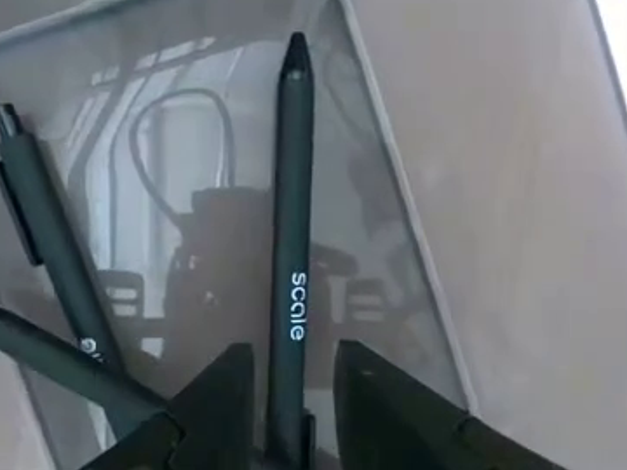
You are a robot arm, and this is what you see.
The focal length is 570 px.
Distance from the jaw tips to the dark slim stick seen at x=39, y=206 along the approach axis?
5.7 cm
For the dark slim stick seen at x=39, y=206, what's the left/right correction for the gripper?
left 6.6 cm
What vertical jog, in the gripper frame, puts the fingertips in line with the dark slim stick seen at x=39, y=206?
up 1.8 cm
